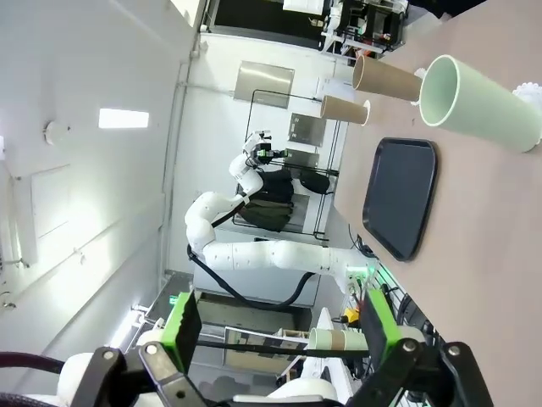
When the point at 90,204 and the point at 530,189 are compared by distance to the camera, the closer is the point at 530,189.
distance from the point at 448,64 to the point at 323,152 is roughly 4.13 m
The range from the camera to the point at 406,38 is 2.49 m.
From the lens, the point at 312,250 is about 1.13 m away.
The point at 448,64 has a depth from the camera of 0.29 m.
